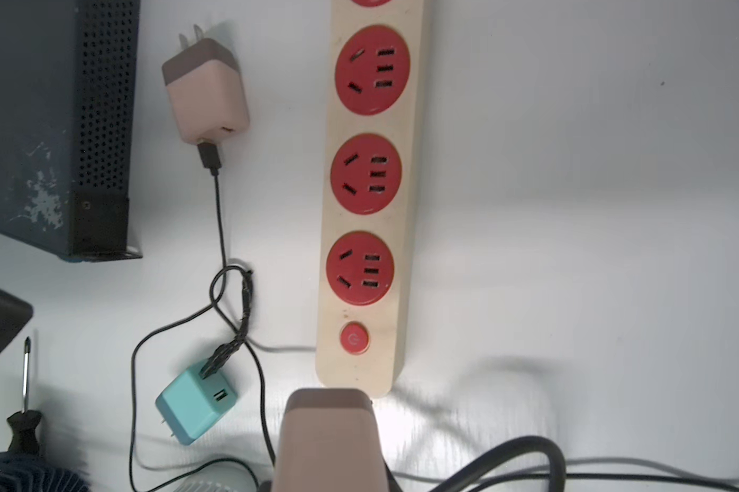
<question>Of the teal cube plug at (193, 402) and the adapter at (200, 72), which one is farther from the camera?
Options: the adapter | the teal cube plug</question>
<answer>the teal cube plug</answer>
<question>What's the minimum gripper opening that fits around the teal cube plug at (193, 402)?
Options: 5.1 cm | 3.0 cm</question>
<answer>5.1 cm</answer>
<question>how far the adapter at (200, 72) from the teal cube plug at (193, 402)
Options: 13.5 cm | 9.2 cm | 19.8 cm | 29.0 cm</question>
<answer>19.8 cm</answer>
